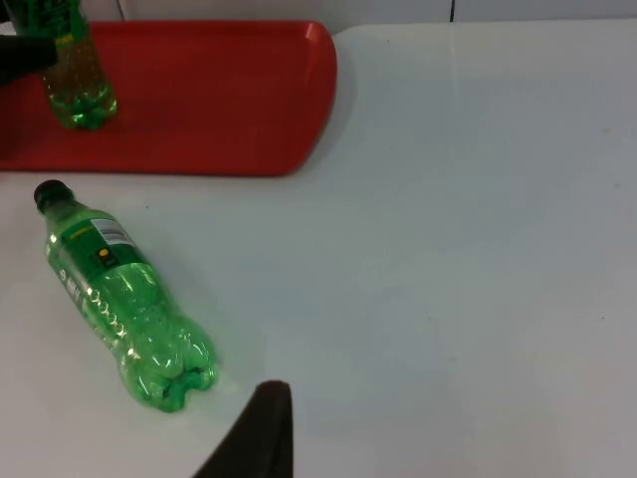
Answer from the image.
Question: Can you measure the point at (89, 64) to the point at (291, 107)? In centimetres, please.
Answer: 19.9 cm

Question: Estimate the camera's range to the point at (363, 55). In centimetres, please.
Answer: 69.1 cm

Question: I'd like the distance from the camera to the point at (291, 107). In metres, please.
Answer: 0.635 m

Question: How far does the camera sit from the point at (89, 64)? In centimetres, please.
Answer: 58.4 cm

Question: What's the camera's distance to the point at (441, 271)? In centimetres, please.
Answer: 48.8 cm

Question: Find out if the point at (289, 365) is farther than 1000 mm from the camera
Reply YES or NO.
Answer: NO

